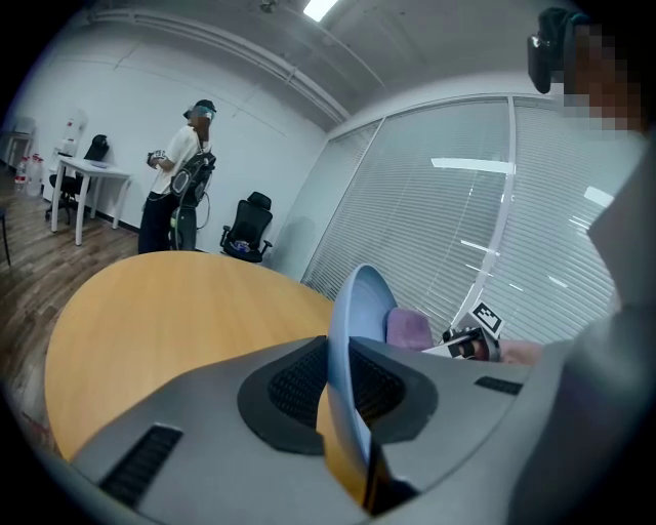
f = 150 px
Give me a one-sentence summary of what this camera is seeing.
A gripper holds a light blue dish on edge by a round-edged table, with a purple item behind it, a person standing across the room, and window blinds to the right.
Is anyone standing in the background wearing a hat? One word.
Yes
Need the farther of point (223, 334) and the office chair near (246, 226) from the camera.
the office chair near (246, 226)
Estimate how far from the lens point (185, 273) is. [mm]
394 mm
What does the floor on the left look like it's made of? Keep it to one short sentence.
It looks like brown wood or wood-effect planks.
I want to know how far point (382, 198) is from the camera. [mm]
963 mm
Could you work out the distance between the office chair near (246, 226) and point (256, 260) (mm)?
556 mm
